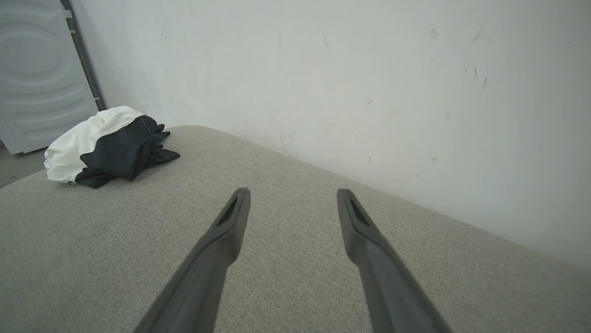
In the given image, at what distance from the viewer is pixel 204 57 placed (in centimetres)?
70.8

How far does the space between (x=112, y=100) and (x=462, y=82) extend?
1668 mm

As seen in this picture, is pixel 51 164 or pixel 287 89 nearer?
pixel 51 164

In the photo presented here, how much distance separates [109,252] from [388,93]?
50.3cm

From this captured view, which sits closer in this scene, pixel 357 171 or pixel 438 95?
pixel 438 95

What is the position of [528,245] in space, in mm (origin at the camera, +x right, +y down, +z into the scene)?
(438, 148, 399)

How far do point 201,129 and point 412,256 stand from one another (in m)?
0.58

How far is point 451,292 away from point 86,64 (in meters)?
1.86

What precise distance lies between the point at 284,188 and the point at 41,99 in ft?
5.16

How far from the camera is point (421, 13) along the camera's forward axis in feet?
1.18

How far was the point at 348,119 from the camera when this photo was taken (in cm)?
51.3

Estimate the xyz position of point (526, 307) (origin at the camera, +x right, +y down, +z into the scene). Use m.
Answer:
(0.250, 0.151, 0.226)

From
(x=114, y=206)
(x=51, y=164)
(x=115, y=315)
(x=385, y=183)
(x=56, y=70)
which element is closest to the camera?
(x=115, y=315)

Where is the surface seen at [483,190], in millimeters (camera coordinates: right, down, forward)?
(354, 46, 412)

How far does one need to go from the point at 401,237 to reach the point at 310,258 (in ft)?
0.44

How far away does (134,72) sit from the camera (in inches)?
40.19

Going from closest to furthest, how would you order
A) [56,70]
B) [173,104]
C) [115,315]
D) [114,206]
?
[115,315], [114,206], [173,104], [56,70]

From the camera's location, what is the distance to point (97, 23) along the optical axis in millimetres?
1043

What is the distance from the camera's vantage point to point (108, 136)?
0.38 meters

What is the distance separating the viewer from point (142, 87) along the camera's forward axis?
1025 millimetres

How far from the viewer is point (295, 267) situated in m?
0.25

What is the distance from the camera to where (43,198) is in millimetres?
347

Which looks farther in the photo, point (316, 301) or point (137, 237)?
point (137, 237)
